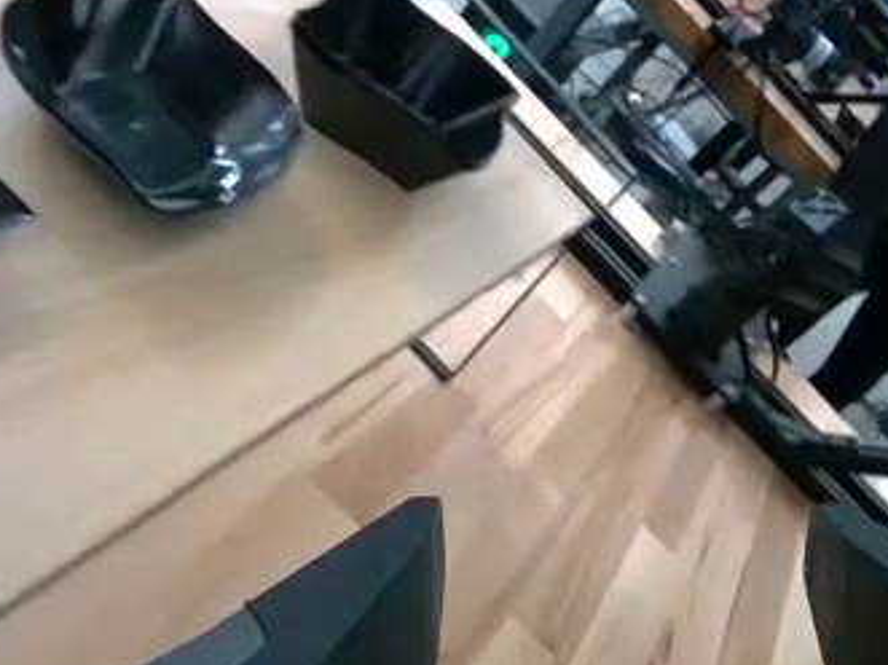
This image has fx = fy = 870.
How far is the glossy black plate near (132, 68) from my fingertips in m? About 0.260 metres.
